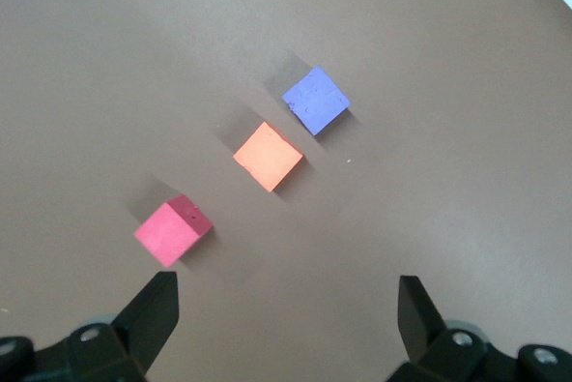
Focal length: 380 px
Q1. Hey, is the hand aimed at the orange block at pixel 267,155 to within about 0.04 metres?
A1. nope

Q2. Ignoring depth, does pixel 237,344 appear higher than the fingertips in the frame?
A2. Nope.

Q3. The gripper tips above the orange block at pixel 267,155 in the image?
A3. Nope.

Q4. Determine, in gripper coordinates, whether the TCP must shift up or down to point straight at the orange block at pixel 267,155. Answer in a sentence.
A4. In the end effector's frame, pointing straight at the orange block at pixel 267,155 requires the gripper to move up.

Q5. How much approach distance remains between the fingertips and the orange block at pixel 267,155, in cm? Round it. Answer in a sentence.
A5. Only counting the approach direction, the orange block at pixel 267,155 is forward of the fingertip plane by 29 centimetres.

